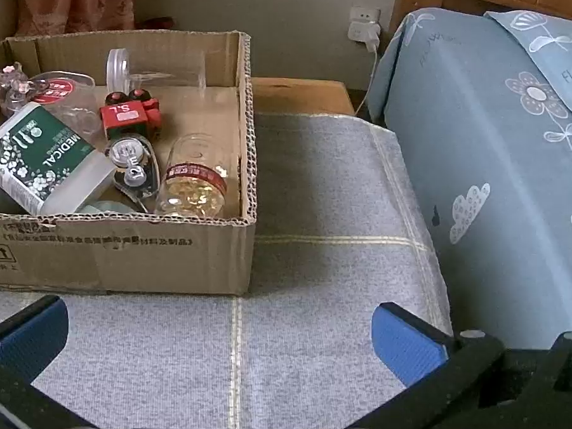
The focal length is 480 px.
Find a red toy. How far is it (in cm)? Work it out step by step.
Position in the image: (136, 112)
Edge pixels: (100, 115), (160, 114)
Span in the image = √((160 − 100)² + (115 − 114)²) = 60 px
True span ≈ 5.1 cm
Depth = focal length × true span / span in the image = 480 × 5.1 / 60 = 40.8 cm
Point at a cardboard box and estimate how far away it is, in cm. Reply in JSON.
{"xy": [73, 252], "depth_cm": 28.0}
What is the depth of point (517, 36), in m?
0.862
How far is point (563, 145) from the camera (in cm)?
64.6
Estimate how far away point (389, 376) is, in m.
0.278
